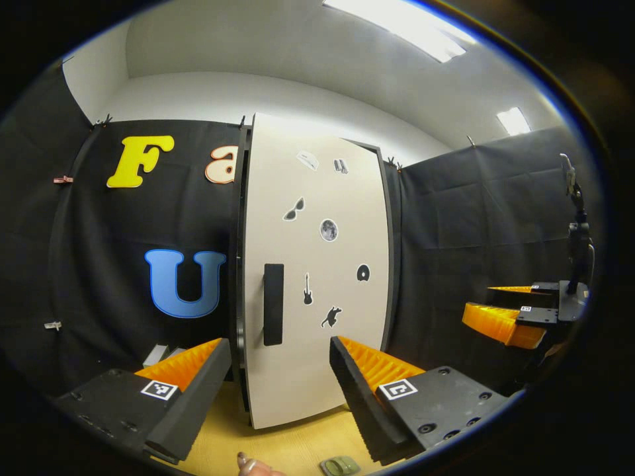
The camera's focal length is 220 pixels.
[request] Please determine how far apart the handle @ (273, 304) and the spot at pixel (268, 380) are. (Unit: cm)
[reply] 18.3
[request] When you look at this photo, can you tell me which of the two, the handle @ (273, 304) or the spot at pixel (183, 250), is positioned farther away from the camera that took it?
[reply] spot at pixel (183, 250)
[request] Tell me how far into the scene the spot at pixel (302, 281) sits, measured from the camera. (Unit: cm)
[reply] 36.8
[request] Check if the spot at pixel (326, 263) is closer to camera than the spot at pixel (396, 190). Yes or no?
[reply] Yes.
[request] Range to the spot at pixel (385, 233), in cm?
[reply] 52.0
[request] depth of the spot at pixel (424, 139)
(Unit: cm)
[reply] 203.7
